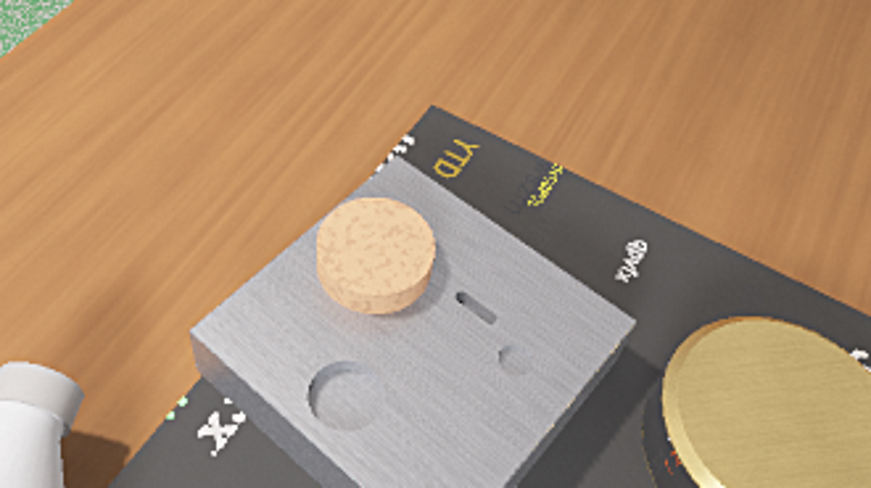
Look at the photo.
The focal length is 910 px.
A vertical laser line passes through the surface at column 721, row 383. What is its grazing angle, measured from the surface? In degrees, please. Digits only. 90
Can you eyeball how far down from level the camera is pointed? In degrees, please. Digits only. 54
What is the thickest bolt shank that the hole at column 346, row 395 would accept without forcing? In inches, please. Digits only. 1.0
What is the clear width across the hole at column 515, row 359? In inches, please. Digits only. 0.5
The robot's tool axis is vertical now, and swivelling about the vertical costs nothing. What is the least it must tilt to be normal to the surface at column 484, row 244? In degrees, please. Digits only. 0
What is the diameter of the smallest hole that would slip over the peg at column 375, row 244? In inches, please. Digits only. 1.8
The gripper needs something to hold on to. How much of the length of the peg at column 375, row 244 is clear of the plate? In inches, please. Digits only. 0.5
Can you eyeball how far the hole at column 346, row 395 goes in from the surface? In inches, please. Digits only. 0.3
